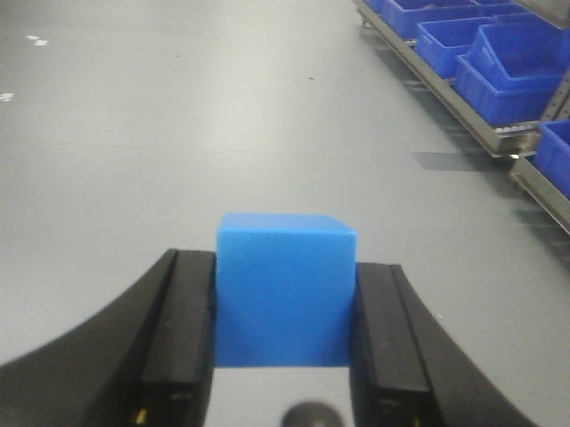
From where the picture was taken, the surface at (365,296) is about 0.4 feet away.
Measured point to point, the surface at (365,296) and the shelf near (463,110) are 6.7 feet apart.
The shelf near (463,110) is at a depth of 6.4 feet.
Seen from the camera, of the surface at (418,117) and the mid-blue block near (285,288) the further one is the surface at (418,117).
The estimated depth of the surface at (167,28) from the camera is 8.7 feet.
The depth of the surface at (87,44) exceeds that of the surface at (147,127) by 1.6 feet.
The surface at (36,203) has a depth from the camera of 4.6 feet.
